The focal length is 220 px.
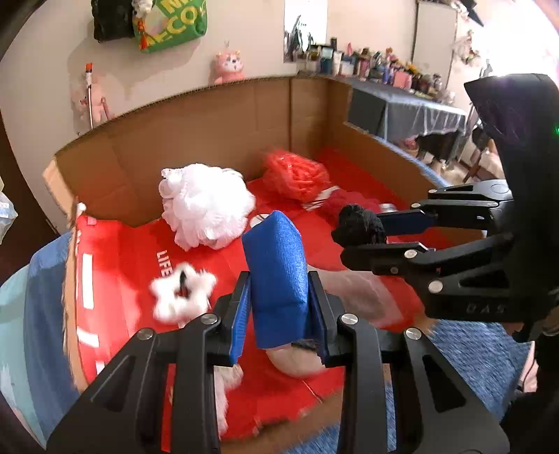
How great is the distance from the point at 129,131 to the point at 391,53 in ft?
6.16

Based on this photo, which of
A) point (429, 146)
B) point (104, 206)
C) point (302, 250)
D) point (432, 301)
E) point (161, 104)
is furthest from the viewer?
point (429, 146)

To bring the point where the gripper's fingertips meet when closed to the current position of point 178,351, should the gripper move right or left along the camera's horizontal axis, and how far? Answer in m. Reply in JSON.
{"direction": "left", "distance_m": 0.032}

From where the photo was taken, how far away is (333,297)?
93mm

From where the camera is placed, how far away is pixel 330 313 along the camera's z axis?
0.08m

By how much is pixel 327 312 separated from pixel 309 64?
135.6 cm

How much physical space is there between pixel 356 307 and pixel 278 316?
96 millimetres

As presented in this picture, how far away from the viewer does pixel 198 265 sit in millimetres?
198

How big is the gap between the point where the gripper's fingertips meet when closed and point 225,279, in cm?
7.7

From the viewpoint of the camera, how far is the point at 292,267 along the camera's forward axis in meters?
0.10

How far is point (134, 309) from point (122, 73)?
3.611 ft

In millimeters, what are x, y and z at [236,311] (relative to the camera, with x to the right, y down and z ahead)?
(-16, 36, 81)

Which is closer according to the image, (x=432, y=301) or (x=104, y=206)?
(x=432, y=301)

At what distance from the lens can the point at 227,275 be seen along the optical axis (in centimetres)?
19.2

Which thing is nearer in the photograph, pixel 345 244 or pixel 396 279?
pixel 345 244

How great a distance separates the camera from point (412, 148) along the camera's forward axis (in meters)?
1.15

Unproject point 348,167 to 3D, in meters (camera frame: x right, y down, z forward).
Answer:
(0.102, -0.079, 0.288)

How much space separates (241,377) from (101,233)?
0.20 meters

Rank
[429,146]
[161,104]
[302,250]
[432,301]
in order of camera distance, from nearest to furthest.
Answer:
[432,301] → [302,250] → [161,104] → [429,146]

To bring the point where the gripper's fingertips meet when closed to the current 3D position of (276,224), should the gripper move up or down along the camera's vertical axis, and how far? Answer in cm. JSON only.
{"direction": "up", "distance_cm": 3.4}

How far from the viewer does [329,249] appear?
21.6 centimetres

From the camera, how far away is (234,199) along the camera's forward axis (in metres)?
0.20

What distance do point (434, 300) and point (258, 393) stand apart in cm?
13.2

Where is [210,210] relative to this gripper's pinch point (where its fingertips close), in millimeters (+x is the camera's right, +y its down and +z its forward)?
(-57, -46, 50)

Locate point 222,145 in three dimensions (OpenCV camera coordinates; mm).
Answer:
(-62, -89, 231)

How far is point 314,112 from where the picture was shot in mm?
264

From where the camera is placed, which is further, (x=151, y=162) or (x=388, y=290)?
(x=151, y=162)
